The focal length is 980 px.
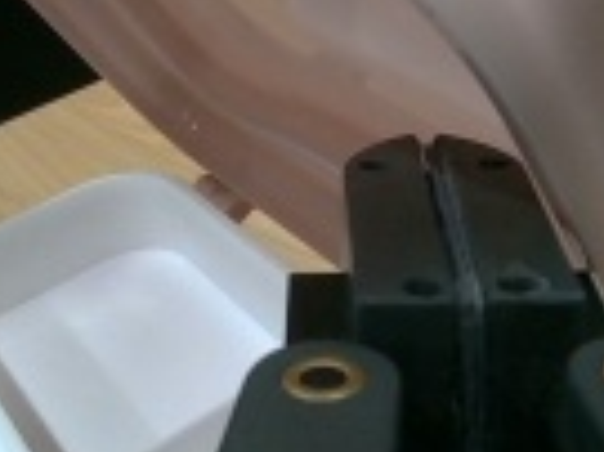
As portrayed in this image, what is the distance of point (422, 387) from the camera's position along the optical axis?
0.261ft

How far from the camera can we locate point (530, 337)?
78 millimetres

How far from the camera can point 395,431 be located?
0.214 feet

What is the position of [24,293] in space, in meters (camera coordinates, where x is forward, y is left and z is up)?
(0.306, 0.085, -0.020)

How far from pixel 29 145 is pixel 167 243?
1.048ft

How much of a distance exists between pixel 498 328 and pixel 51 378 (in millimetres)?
223

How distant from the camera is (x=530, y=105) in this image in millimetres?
80

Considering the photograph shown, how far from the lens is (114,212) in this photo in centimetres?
31.2

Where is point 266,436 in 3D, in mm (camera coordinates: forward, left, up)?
(65, 2, -14)

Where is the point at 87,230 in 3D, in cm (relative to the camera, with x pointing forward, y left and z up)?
(31.0, 6.7, -0.1)

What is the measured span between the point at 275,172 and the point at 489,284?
0.621 feet

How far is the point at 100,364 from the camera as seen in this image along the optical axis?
28.2 centimetres

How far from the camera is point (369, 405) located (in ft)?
0.222

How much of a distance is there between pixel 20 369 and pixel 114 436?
0.140ft

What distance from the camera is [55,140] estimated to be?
602mm

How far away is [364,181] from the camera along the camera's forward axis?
10.4cm

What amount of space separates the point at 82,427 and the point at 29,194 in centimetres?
31.4

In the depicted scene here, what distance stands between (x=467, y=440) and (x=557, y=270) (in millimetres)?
16
